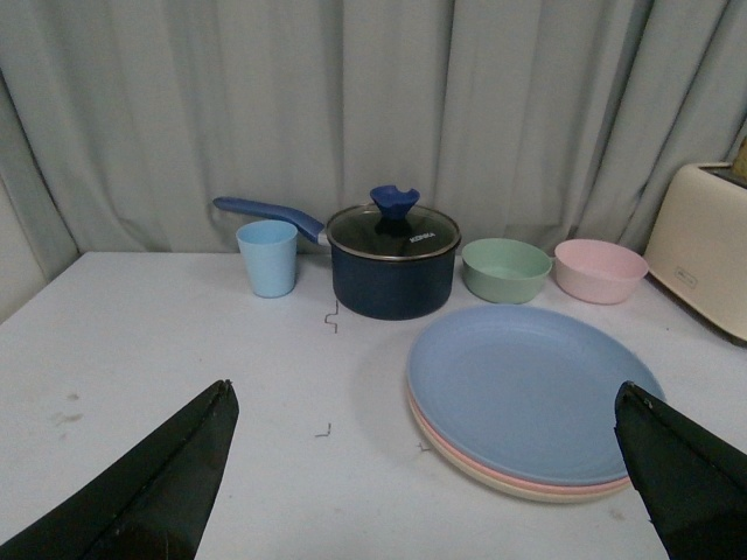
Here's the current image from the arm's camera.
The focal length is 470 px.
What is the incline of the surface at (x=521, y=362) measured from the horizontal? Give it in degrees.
3
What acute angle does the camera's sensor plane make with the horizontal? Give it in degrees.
61
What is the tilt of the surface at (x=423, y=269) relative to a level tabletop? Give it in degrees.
84
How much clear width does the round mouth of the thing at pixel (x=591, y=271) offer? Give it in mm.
112
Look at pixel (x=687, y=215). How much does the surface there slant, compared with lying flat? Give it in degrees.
87
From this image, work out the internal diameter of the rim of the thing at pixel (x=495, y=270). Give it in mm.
110
